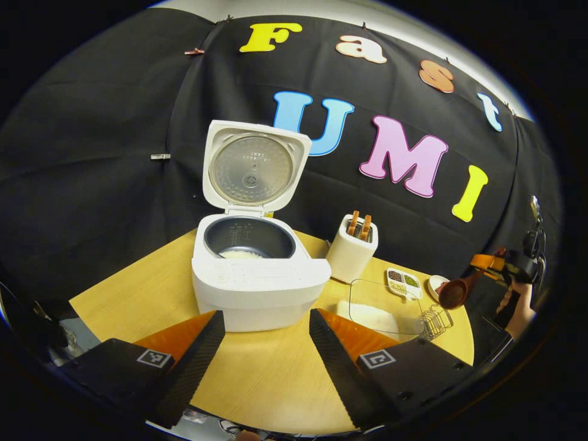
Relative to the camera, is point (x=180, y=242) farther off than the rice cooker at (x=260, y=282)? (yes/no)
yes
